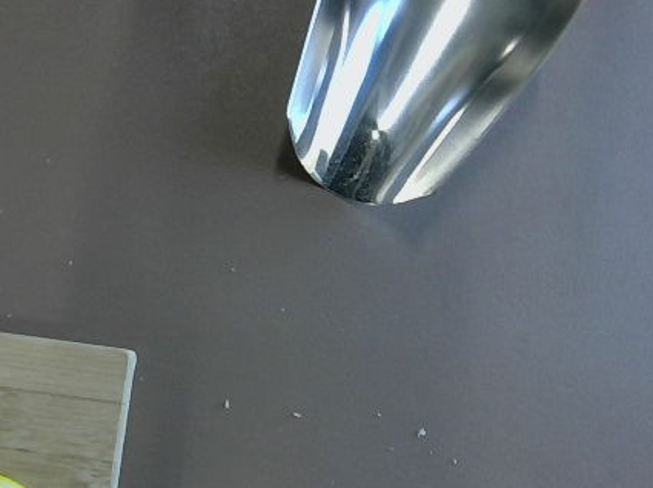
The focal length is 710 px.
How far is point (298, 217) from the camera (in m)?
0.30
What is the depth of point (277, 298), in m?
0.30
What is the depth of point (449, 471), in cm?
29.3
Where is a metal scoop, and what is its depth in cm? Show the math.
Position in the image: (434, 42)
Edges: (315, 6), (535, 71)
Span in the image = √((535 − 315)² + (71 − 6)²) = 229 px
Physical span ≈ 9.4 cm
Depth = focal length × physical span ÷ span in the image = 710 × 9.4 ÷ 229 = 29.1 cm
